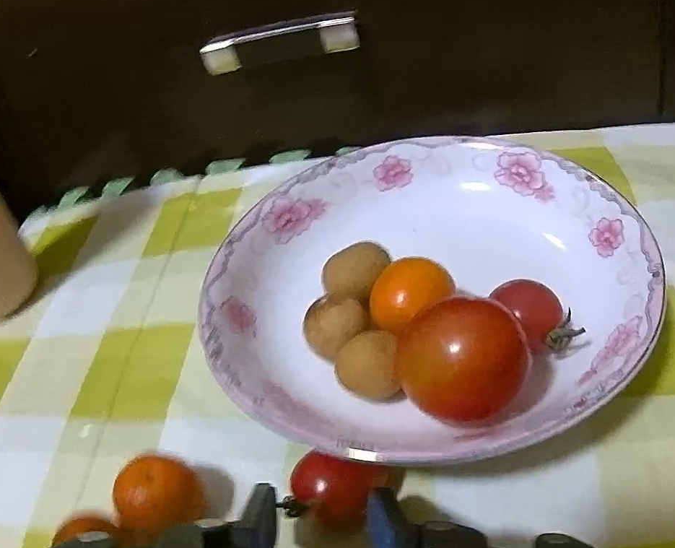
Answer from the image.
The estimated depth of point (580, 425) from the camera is 17.3 centimetres.
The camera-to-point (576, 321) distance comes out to 19.7 centimetres.
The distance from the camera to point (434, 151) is 27.3 centimetres.
